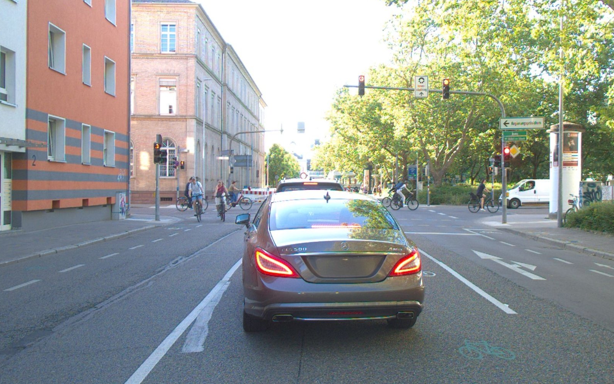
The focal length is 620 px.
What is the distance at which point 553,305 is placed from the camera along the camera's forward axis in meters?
8.10

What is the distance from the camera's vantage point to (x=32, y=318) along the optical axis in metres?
7.50

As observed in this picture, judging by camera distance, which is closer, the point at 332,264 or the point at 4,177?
the point at 332,264

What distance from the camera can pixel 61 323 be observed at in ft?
24.0

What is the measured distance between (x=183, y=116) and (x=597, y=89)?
102ft

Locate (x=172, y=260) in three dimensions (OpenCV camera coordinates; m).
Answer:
(-2.81, 1.35, 13.05)

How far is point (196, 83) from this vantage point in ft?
146

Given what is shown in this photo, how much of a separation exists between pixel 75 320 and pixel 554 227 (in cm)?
1857

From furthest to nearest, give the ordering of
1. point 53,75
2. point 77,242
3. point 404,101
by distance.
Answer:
point 404,101 → point 53,75 → point 77,242

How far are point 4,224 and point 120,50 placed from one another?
1083 centimetres

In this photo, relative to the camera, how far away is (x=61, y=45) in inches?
816

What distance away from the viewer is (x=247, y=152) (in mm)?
73643

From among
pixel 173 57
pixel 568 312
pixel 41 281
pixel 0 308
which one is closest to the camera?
pixel 568 312

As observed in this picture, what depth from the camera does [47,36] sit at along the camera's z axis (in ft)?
63.4

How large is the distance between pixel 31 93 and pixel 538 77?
4800cm

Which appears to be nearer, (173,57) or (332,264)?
(332,264)

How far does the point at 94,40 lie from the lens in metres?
23.2

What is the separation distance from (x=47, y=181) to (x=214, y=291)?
12.3 m

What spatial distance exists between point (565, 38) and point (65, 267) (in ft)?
55.1

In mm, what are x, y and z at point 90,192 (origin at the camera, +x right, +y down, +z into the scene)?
(-7889, -5, 22984)

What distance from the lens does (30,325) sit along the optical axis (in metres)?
7.21

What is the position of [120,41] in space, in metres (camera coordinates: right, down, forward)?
(-7.81, -6.02, 26.20)

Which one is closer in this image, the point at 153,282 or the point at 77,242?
the point at 153,282
